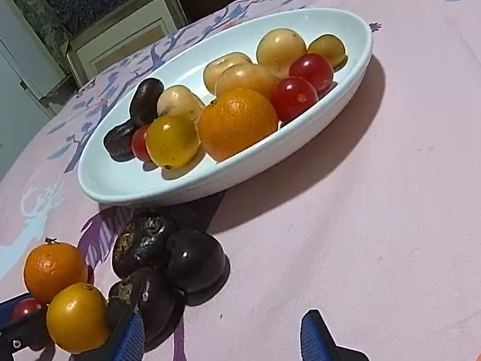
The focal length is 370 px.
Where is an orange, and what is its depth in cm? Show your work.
Position in the image: (239, 119)
Edge pixels: (200, 141), (268, 100)
Apparent size = sqrt((268 - 200)^2 + (141 - 100)^2) = 79 px
True size: about 4.4 cm
Depth = focal length * true size / apparent size = 370 * 4.4 / 79 = 20.6 cm
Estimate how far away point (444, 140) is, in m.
0.164
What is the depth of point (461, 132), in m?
0.160
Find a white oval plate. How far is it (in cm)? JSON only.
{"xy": [288, 138], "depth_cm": 17.7}
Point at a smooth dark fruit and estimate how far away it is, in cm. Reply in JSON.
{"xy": [143, 111], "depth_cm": 27.5}
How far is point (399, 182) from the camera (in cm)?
16.4
